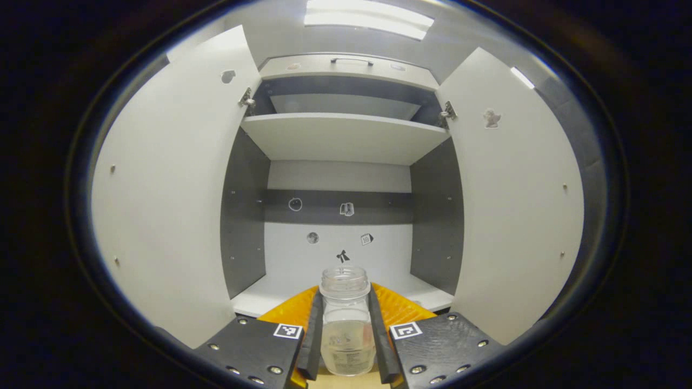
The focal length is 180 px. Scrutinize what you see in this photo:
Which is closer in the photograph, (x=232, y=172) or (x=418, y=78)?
(x=232, y=172)

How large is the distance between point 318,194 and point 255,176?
214mm

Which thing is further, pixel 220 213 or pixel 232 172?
pixel 232 172

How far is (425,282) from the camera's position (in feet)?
1.468

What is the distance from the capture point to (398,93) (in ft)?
1.333

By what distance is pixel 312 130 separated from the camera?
0.380 m

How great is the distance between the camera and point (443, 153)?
40.5cm

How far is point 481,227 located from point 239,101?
1.847ft

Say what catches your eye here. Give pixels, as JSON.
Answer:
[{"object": "clear bottle", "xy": [346, 324]}]

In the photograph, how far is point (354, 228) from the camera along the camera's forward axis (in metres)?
0.558

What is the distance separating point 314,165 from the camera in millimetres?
579

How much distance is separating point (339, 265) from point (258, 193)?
0.366m

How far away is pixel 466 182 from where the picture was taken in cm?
31.1

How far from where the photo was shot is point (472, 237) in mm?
276

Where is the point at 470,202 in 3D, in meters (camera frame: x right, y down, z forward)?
(0.262, 0.014, 0.295)

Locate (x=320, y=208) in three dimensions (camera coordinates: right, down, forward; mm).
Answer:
(-83, 42, 556)

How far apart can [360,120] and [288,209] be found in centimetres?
38.1

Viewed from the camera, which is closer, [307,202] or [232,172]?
[232,172]
